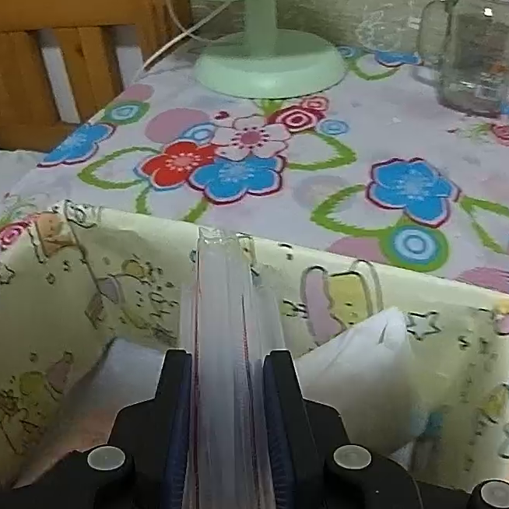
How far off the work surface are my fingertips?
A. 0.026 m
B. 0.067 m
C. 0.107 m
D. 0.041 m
C
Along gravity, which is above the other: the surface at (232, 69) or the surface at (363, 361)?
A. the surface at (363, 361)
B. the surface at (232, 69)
A
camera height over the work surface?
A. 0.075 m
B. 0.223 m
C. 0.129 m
B
